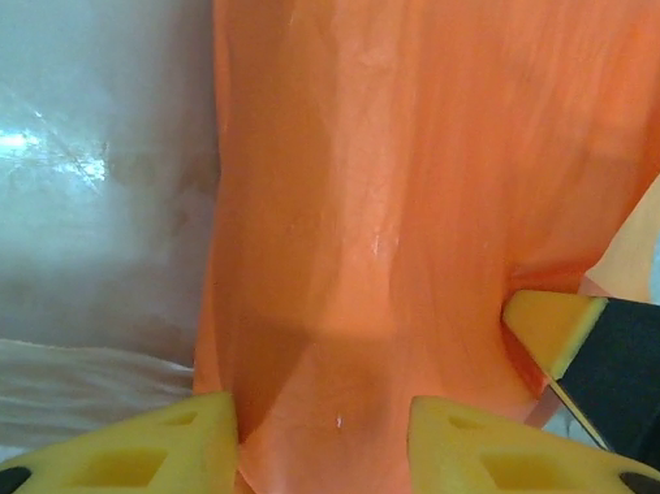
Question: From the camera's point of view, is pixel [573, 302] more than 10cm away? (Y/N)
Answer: Y

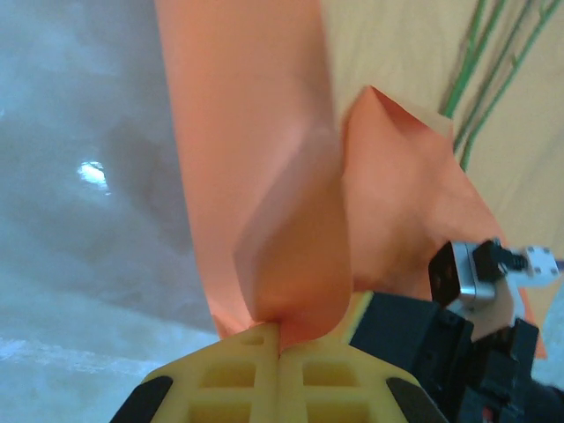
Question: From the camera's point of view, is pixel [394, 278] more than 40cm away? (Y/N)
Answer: N

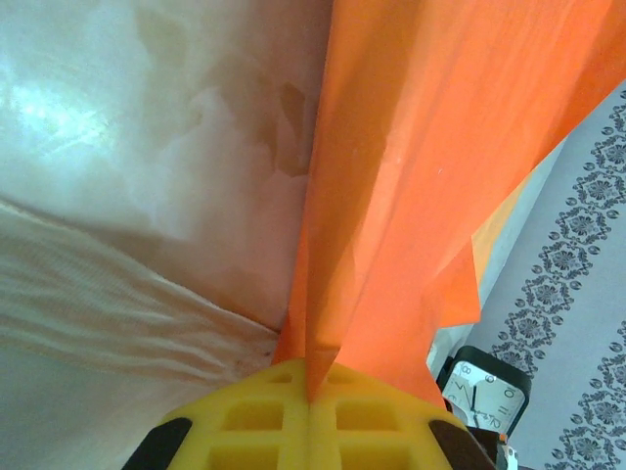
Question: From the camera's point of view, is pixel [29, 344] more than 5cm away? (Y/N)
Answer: Y

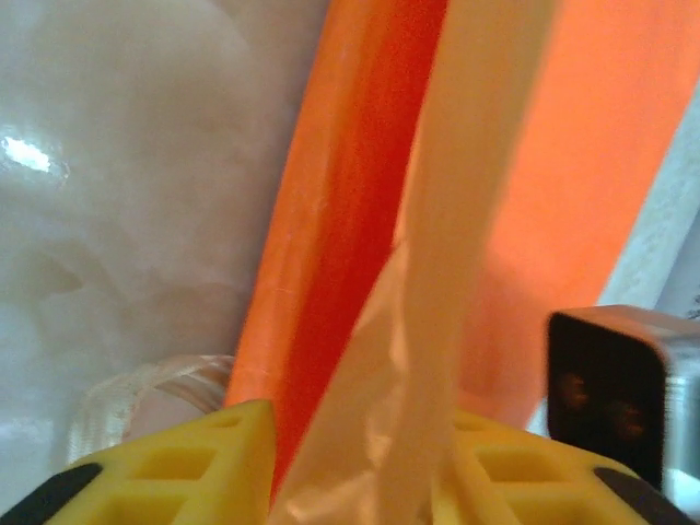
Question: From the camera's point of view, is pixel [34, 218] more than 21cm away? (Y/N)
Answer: N

